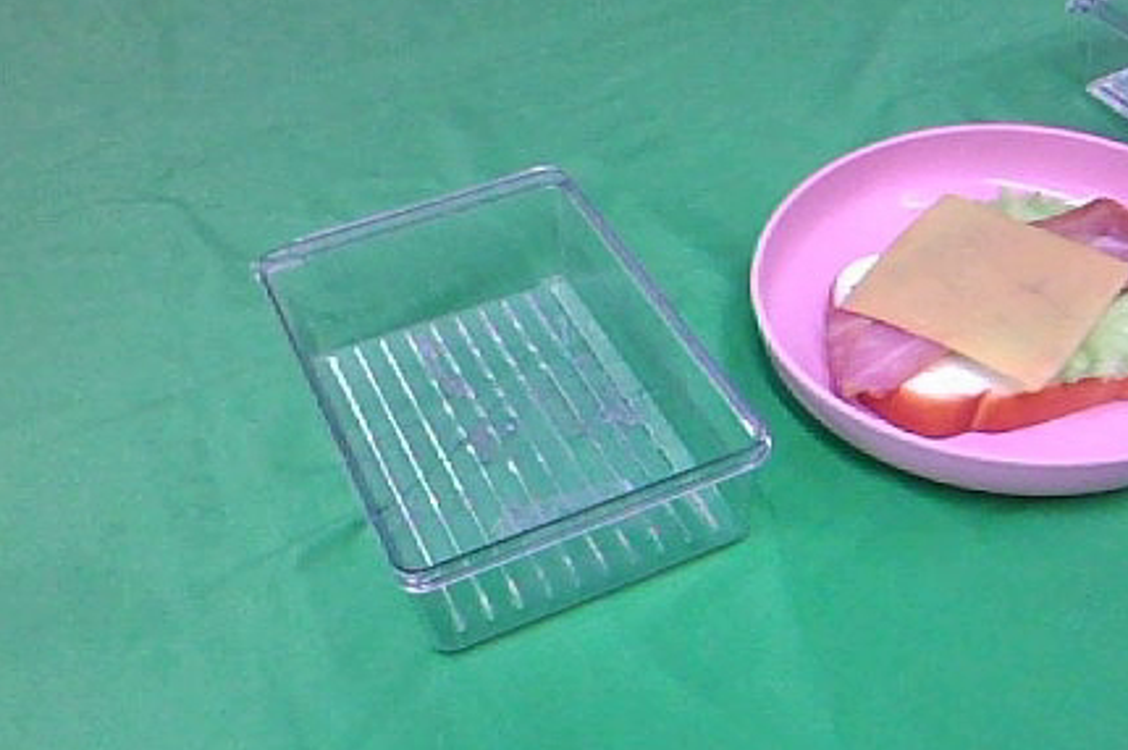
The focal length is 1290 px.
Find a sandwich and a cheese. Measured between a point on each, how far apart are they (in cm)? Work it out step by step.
Sandwich: at (1024, 308), depth ≈ 50.1 cm
Cheese: at (977, 281), depth ≈ 51.0 cm
Offset across the image ≈ 2.0 cm
Depth offset = 51.0 − 50.1 = 0.9 cm
Total distance = √(offset across the image² + depth offset²) = √(2.0² + 0.9²) = 2.2 cm
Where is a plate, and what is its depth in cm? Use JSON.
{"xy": [851, 208], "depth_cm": 56.9}
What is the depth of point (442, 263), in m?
0.54
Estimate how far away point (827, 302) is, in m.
0.54
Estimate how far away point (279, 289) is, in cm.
51.6
